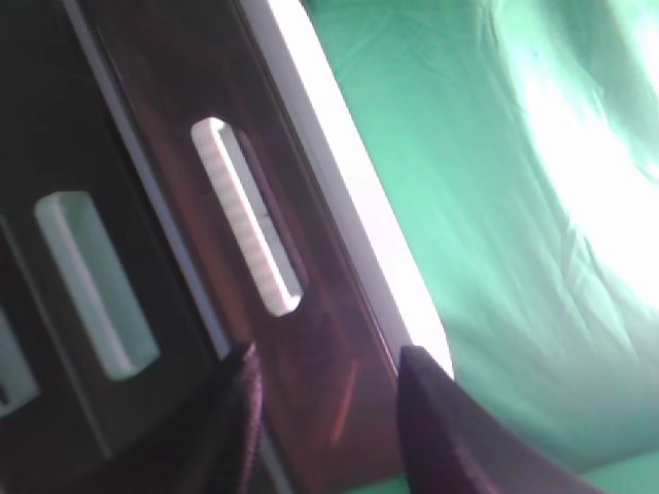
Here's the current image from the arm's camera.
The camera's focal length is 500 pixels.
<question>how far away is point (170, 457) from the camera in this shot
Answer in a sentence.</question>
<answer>The camera depth at point (170, 457) is 7.1cm.</answer>
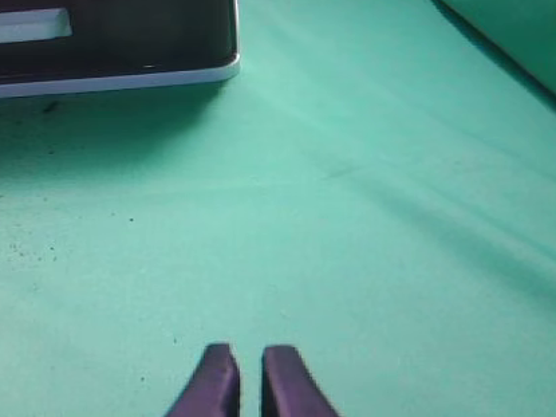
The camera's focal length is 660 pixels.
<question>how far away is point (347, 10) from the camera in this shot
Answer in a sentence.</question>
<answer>The camera depth at point (347, 10) is 58.9cm.</answer>
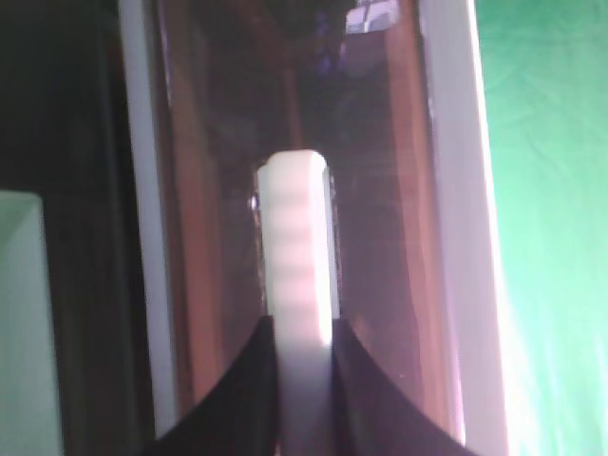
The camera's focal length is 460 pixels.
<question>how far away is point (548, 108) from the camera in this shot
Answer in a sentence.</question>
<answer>The camera depth at point (548, 108) is 31.7cm.</answer>
